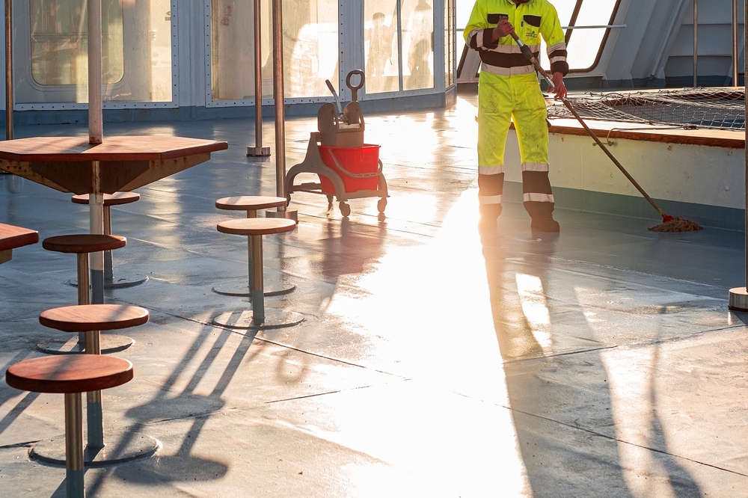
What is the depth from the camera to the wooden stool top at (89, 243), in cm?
674.6
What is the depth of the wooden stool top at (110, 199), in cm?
903.5
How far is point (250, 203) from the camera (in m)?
8.853
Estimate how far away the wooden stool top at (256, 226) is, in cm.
789.7
